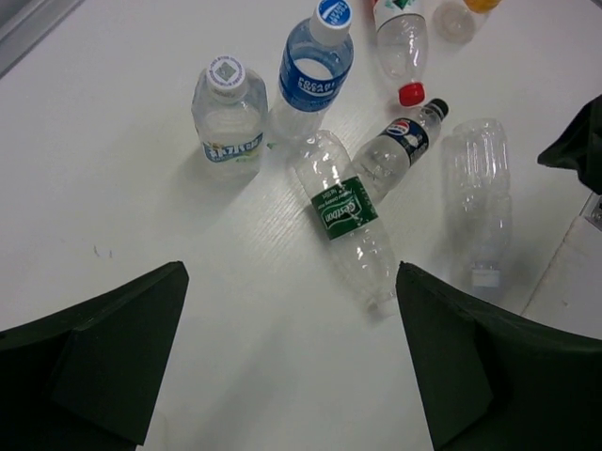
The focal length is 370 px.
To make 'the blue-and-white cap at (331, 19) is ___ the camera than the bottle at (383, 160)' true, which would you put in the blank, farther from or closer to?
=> Closer to.
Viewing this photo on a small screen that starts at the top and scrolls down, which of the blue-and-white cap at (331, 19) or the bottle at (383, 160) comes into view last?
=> The bottle.
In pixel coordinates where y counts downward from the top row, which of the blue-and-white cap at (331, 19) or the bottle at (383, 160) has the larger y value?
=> The bottle.
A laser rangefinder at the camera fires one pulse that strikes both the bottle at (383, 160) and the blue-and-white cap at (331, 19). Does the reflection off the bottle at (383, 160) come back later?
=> Yes.
